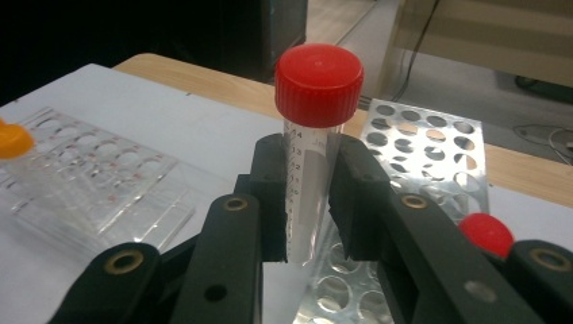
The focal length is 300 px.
**Considering only the orange cap @ (x=16, y=141) and the red cap @ (x=319, y=72), is the orange cap @ (x=16, y=141) in the background or the foreground?**
the background

**To help a person at the camera spot the orange cap @ (x=16, y=141), should I tell them it's right or left of the red cap @ (x=319, y=72)?**
left

**Reading the scene right to left like a line of text, which comes first, the red cap @ (x=319, y=72) or the orange cap @ (x=16, y=141)?**
the red cap

